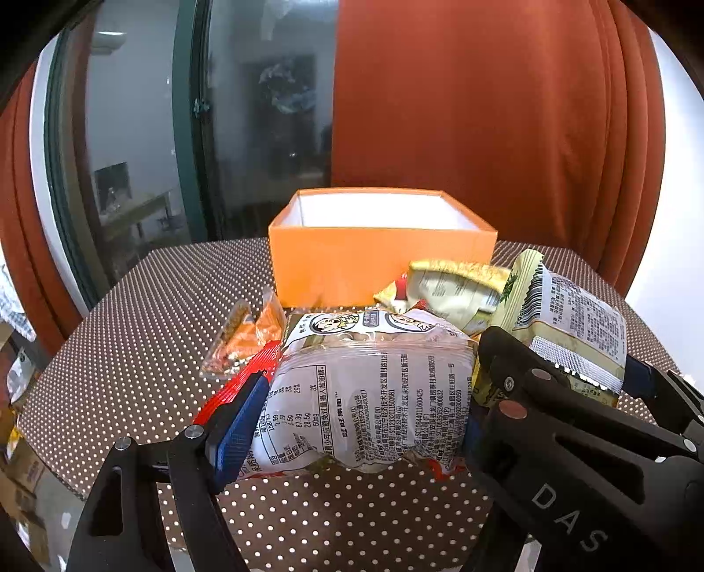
Estimate the camera's range to pixel (229, 348).
1: 18.7 centimeters 2: 26.4 centimeters
Answer:
2
What's the front-to-back distance from pixel (537, 268) to the brown dotted table at (132, 330), relative to the camera?
1: 12.8 centimeters 2: 32.8 centimeters 3: 20.5 centimeters
Answer:
3
From the camera's point of view, is pixel (192, 174) or the open orange box at (378, 251) farther away?
1: the open orange box at (378, 251) 2: pixel (192, 174)
Answer:
2
Is pixel (197, 375) more in the foreground than pixel (238, 465)?
1: Yes 2: No
Answer:
2
Does pixel (210, 436) appear deeper in the image than pixel (294, 177)?
1: Yes 2: No
Answer:
2
